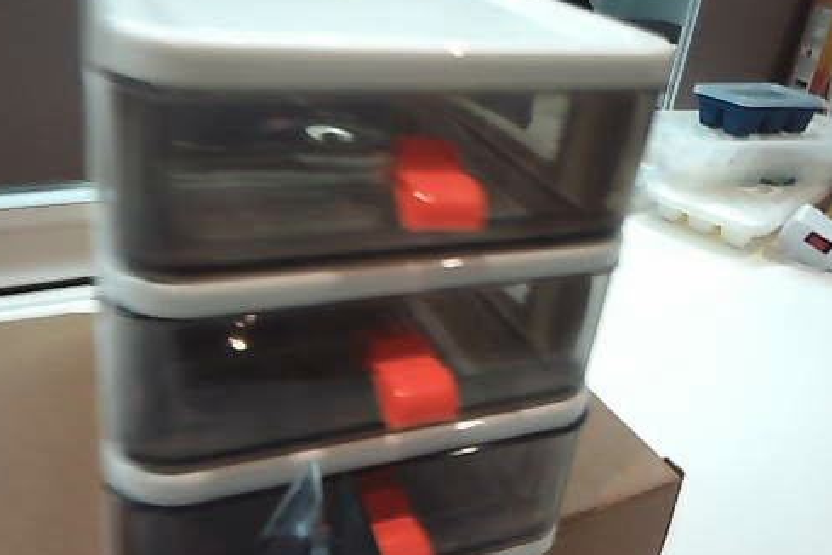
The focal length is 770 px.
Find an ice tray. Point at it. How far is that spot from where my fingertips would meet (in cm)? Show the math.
Where the fingertips would meet: at (328, 506), depth ≈ 9.5 cm
Ice tray: at (764, 111), depth ≈ 72.7 cm
Ahead = object depth - fingertip depth = 72.7 - 9.5 = 63.2 cm
Right of the fingertips ≈ 34.7 cm
Down from the fingertips ≈ -11.7 cm
Straight-line distance = √(ahead² + right² + down²) = √(63.2² + 34.7² + (-11.7)²) = 73.0 cm
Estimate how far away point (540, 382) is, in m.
0.23
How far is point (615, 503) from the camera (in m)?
0.27
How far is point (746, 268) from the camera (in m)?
0.67
